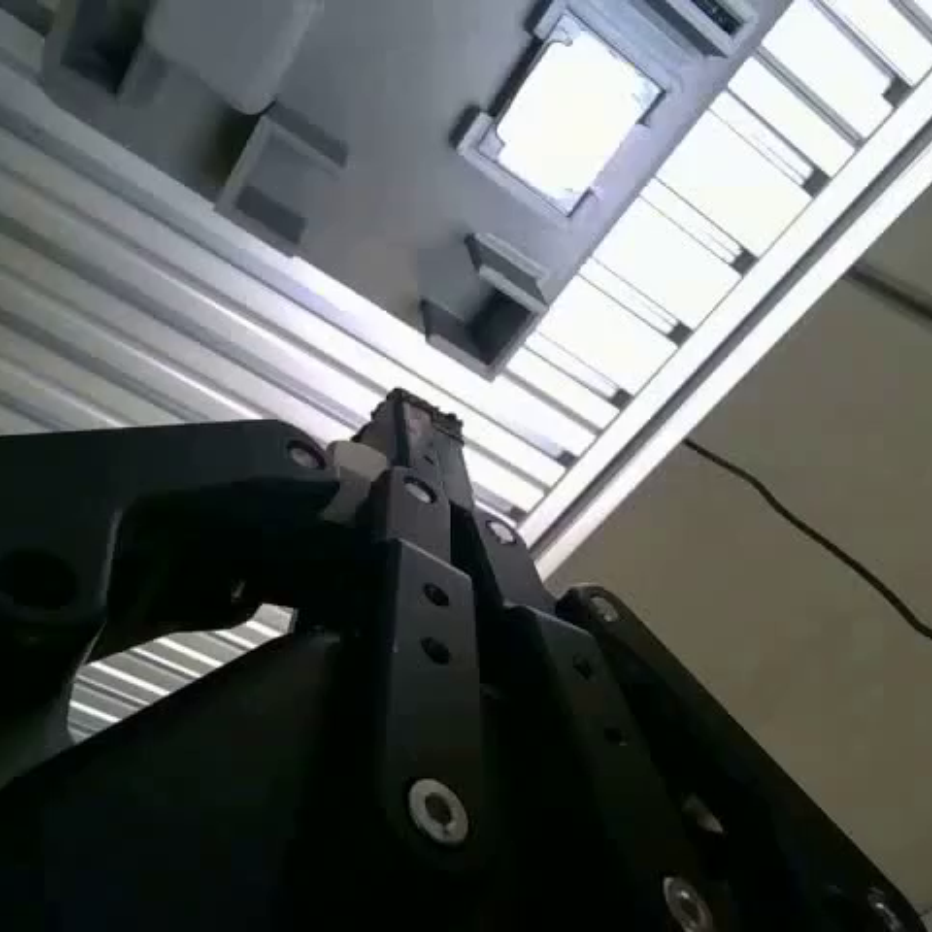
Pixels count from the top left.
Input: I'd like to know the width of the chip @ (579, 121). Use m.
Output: Best guess: 0.043 meters.
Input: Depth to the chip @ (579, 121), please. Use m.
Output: It's roughly 0.281 meters from the lens.
